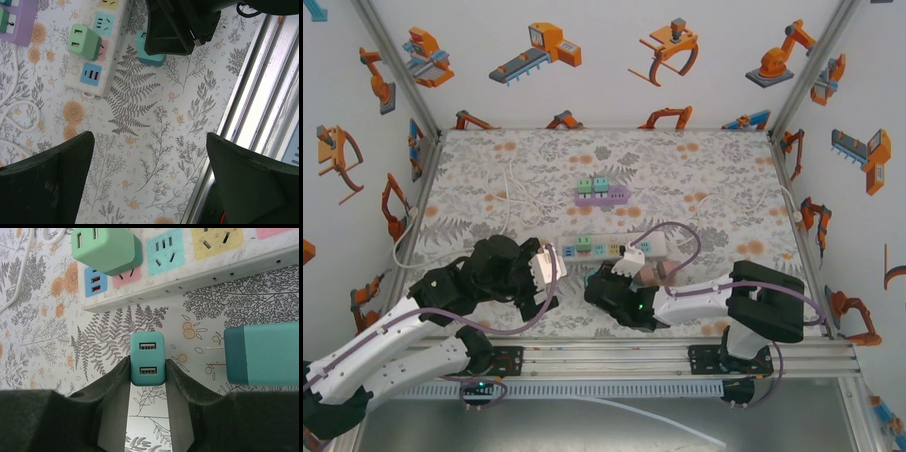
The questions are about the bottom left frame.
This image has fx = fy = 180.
Q1. What is the depth value of the teal plug near x=147, y=351?
A1. I'd say 13.5cm.

Q2. What's the front-to-back distance from point x=95, y=278 to the desk near x=56, y=335, relative to the camera?
A2. Looks like 8.7cm.

Q3. Checking: how far is the power strip near x=210, y=265 from my camera right now?
A3. About 13.4cm.

Q4. Of point x=185, y=384 and point x=93, y=249, which is a longer way from the camera?
A4. Point x=93, y=249 is the farther one.

Q5. Which one's further back, point x=210, y=247 or point x=6, y=382?
A5. Point x=6, y=382.

Q6. How far off is point x=15, y=247 from whoever took this picture?
A6. 37.0cm from the camera.

Q7. Depth estimate for point x=194, y=294, please.
A7. The camera is 17.0cm from point x=194, y=294.

